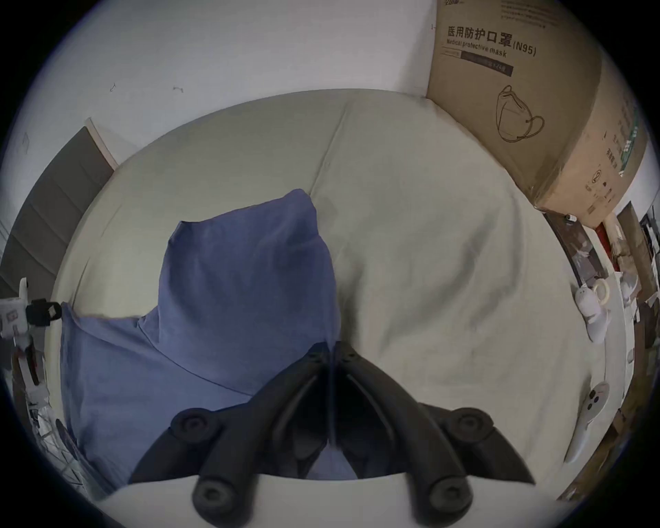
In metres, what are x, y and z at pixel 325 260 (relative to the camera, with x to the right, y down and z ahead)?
(-0.004, -0.003, 0.164)

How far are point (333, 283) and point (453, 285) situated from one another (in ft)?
0.349

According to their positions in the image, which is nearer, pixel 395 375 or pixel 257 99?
pixel 395 375

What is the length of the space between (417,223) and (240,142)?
33.9 centimetres

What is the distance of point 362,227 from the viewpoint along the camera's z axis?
0.183 m

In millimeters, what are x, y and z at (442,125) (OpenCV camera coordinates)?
(259, -319, 324)

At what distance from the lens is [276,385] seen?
6.7 cm

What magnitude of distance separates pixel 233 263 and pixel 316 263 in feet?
0.246

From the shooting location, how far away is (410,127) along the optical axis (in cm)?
30.2

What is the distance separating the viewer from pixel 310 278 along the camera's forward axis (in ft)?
0.505

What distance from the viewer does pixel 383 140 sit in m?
0.269

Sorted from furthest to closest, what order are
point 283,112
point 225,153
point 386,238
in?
1. point 283,112
2. point 225,153
3. point 386,238

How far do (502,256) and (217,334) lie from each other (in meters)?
0.290

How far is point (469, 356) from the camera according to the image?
0.121 m

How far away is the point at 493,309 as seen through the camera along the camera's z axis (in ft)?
0.446

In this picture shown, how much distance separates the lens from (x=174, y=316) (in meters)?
0.137

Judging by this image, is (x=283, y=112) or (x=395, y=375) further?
(x=283, y=112)

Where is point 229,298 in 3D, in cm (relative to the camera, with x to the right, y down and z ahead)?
(-8.4, 2.9, 14.8)

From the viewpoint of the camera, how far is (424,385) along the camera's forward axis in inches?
4.52

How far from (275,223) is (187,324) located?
0.406 feet

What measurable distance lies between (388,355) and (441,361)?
0.044m

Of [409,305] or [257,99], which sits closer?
[409,305]

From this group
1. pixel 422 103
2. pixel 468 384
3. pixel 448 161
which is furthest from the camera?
pixel 422 103
